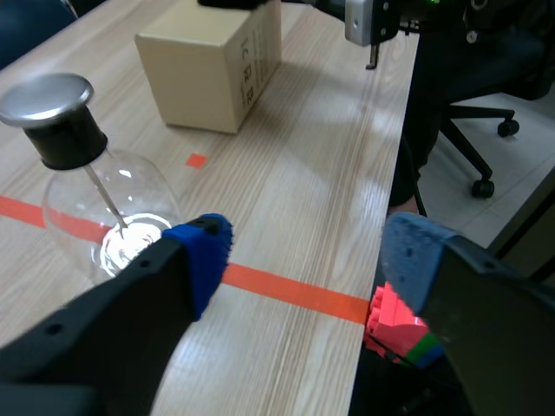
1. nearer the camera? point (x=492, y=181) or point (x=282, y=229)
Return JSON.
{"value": "point (x=282, y=229)"}
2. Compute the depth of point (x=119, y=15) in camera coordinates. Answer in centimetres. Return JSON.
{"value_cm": 61.7}
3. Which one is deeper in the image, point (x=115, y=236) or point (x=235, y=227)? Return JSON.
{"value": "point (x=235, y=227)"}
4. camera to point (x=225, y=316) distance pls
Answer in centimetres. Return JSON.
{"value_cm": 26.4}
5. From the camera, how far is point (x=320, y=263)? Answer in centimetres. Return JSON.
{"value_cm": 28.7}
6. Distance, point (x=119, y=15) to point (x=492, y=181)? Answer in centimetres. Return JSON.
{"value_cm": 130.6}
